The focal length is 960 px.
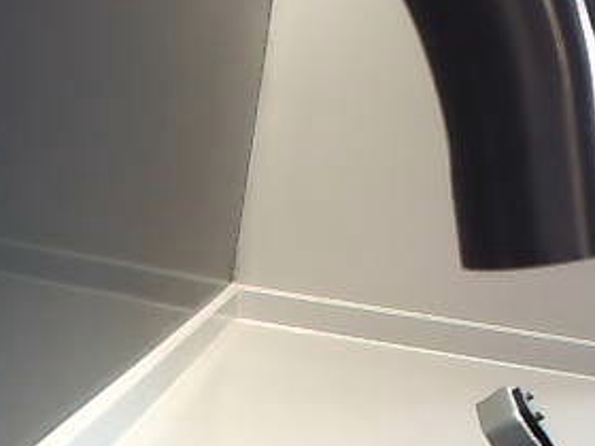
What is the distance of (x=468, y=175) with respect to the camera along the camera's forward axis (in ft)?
0.476

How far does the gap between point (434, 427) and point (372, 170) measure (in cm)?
43.7

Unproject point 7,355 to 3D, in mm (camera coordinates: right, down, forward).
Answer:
(-189, 87, 623)

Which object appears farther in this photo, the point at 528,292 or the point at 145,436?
the point at 528,292

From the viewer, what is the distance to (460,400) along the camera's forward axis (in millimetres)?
1144

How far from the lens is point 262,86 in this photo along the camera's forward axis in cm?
134.4

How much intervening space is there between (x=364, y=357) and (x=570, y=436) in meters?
0.317

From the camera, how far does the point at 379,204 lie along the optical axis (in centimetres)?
134.6

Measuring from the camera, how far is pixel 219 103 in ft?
3.685

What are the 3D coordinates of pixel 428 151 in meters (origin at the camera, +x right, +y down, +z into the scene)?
(0.178, -0.096, 1.328)

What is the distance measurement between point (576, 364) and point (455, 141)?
1260 mm

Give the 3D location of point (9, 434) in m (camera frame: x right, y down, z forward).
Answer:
(-0.195, 0.143, 0.644)

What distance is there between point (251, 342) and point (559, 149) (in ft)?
3.810

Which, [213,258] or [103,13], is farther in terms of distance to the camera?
[213,258]

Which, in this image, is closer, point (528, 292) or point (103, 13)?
point (103, 13)

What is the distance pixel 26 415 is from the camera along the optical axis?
67.1 centimetres

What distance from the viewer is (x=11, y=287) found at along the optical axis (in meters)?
0.616

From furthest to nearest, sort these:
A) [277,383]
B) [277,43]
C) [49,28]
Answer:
[277,43] > [277,383] > [49,28]

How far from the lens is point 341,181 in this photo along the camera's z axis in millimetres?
1348

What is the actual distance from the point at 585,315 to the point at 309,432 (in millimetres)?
542

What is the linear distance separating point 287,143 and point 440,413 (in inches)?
18.12

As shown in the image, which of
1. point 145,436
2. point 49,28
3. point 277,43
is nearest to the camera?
point 49,28

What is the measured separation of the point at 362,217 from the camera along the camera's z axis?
135.1cm
